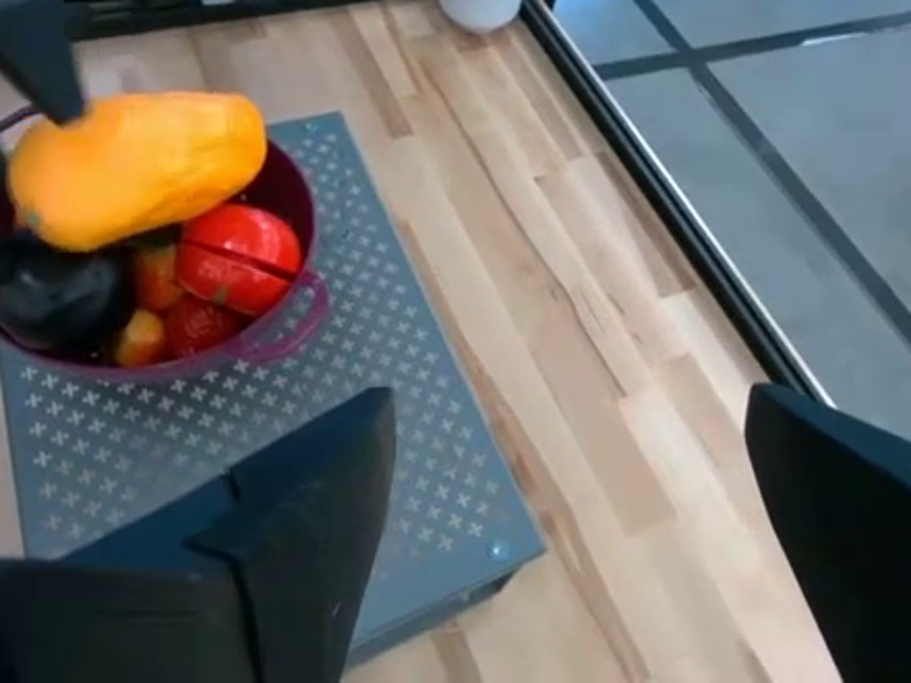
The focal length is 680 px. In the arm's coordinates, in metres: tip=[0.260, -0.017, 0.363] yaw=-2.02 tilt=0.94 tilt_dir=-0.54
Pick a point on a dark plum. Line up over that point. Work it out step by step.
Dark plum: pixel (48, 290)
Going straight down, the gripper lands at: (467, 658)
Offset right in the picture ≈ -0.191 m
Offset up in the picture ≈ 0.111 m
Picture right, in the arm's axes = (cos(yaw), sin(yaw)) = (cos(-2.02), sin(-2.02)) = (-0.434, -0.901)
Picture up, in the arm's axes = (-sin(yaw), cos(yaw)) = (0.901, -0.434)
Move = offset right · picture right + offset up · picture up = -0.191 · (-0.434, -0.901) + 0.111 · (0.901, -0.434) = (0.183, 0.124) m
New position = tip + move = (0.260, -0.017) + (0.183, 0.124) = (0.443, 0.107) m
Distance to move = √(0.183² + 0.124²) = 0.221 m
Lined up already (within 0.02 m)? 0.221 ≥ 0.02, so no
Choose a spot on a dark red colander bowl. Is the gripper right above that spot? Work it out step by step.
Dark red colander bowl: pixel (295, 199)
Going straight down, the gripper lands at: (467, 658)
Offset right in the picture ≈ -0.110 m
Offset up in the picture ≈ 0.194 m
Picture right, in the arm's axes = (cos(yaw), sin(yaw)) = (cos(-2.02), sin(-2.02)) = (-0.434, -0.901)
Picture up, in the arm's axes = (-sin(yaw), cos(yaw)) = (0.901, -0.434)
Move = offset right · picture right + offset up · picture up = -0.110 · (-0.434, -0.901) + 0.194 · (0.901, -0.434) = (0.223, 0.015) m
New position = tip + move = (0.260, -0.017) + (0.223, 0.015) = (0.483, -0.002) m
Distance to move = √(0.223² + 0.015²) = 0.224 m
Lined up (within 0.02 m)? 0.224 ≥ 0.02, so no
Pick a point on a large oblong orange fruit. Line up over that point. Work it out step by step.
Large oblong orange fruit: pixel (137, 162)
Going straight down, the gripper lands at: (467, 658)
Offset right in the picture ≈ -0.153 m
Offset up in the picture ≈ 0.150 m
Picture right, in the arm's axes = (cos(yaw), sin(yaw)) = (cos(-2.02), sin(-2.02)) = (-0.434, -0.901)
Picture up, in the arm's axes = (-sin(yaw), cos(yaw)) = (0.901, -0.434)
Move = offset right · picture right + offset up · picture up = -0.153 · (-0.434, -0.901) + 0.150 · (0.901, -0.434) = (0.202, 0.073) m
New position = tip + move = (0.260, -0.017) + (0.202, 0.073) = (0.462, 0.056) m
Distance to move = √(0.202² + 0.073²) = 0.215 m
Lined up already (within 0.02 m)? 0.215 ≥ 0.02, so no
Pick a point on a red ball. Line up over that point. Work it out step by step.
Red ball: pixel (241, 255)
Going straight down, the gripper lands at: (467, 658)
Offset right in the picture ≈ -0.120 m
Offset up in the picture ≈ 0.139 m
Picture right, in the arm's axes = (cos(yaw), sin(yaw)) = (cos(-2.02), sin(-2.02)) = (-0.434, -0.901)
Picture up, in the arm's axes = (-sin(yaw), cos(yaw)) = (0.901, -0.434)
Move = offset right · picture right + offset up · picture up = -0.120 · (-0.434, -0.901) + 0.139 · (0.901, -0.434) = (0.177, 0.048) m
New position = tip + move = (0.260, -0.017) + (0.177, 0.048) = (0.437, 0.031) m
Distance to move = √(0.177² + 0.048²) = 0.183 m
Lined up already (within 0.02 m)? 0.183 ≥ 0.02, so no
